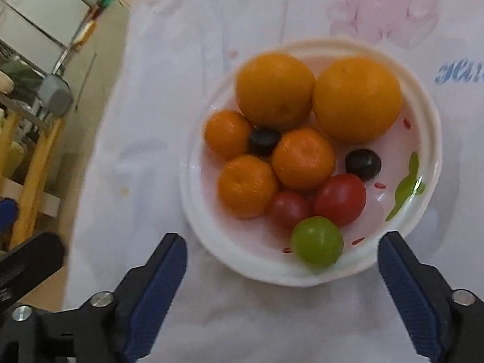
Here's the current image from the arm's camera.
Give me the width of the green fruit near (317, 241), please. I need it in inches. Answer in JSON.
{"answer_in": 1.3}
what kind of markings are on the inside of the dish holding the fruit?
red and green painted shapes
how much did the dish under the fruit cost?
i can't tell what it cost from a photo.
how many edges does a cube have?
a cube has twelve edges.
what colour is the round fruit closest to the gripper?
it's green.
